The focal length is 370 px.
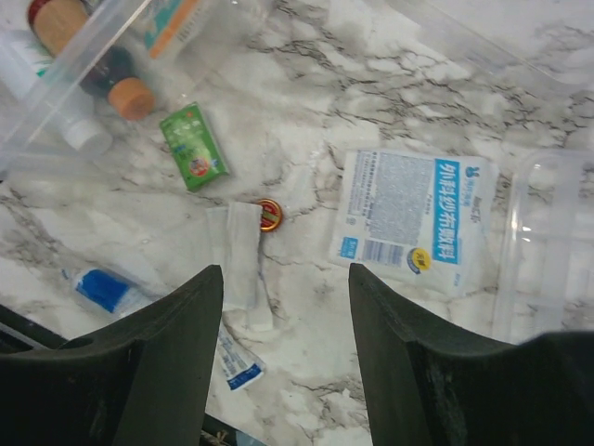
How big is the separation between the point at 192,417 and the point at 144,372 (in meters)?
0.040

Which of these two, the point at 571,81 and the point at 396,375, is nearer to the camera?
the point at 396,375

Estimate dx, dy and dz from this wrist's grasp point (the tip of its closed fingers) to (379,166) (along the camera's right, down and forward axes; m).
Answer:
(0.063, -0.061, 0.110)

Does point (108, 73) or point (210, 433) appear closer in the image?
point (108, 73)

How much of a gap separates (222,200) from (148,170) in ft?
0.224

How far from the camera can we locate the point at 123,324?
88 millimetres

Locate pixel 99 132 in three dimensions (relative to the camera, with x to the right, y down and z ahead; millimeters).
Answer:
(-153, -71, 277)

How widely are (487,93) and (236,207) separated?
0.204 meters

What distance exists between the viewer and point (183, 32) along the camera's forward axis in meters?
0.264

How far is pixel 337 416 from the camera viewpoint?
294 mm

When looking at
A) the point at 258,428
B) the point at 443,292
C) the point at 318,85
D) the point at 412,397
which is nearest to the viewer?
the point at 412,397

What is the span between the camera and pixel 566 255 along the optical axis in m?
0.262

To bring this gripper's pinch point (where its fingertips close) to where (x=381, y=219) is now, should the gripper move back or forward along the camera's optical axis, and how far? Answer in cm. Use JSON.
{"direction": "forward", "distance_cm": 11.3}

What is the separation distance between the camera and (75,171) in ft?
0.959

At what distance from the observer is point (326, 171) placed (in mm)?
282

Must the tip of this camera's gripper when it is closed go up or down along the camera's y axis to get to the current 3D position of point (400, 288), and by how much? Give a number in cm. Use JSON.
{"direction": "down", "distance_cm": 2.9}

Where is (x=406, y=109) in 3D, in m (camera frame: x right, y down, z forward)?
(0.080, -0.086, 0.271)

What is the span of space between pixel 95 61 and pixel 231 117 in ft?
0.388

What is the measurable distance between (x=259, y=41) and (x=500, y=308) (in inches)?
10.84

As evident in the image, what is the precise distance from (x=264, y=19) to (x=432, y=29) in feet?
0.417

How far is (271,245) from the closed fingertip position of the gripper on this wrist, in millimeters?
144

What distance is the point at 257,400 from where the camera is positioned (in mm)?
303

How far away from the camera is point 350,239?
268 mm

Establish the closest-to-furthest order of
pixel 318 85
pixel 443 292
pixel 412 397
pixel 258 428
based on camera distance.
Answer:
1. pixel 412 397
2. pixel 443 292
3. pixel 318 85
4. pixel 258 428

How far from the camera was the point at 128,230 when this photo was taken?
30.9 centimetres

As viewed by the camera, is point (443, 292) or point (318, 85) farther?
point (318, 85)

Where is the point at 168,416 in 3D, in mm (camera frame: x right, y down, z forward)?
(-31, 46, 87)
